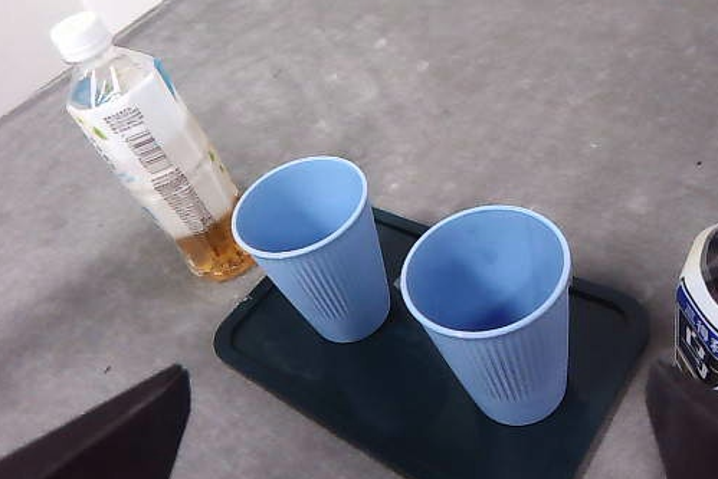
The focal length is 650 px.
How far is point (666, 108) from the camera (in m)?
0.52
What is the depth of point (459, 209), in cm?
49.9
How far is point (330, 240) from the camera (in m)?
0.36
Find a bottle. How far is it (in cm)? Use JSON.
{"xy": [125, 107], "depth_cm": 39.0}
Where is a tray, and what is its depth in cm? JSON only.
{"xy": [382, 391], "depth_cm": 40.3}
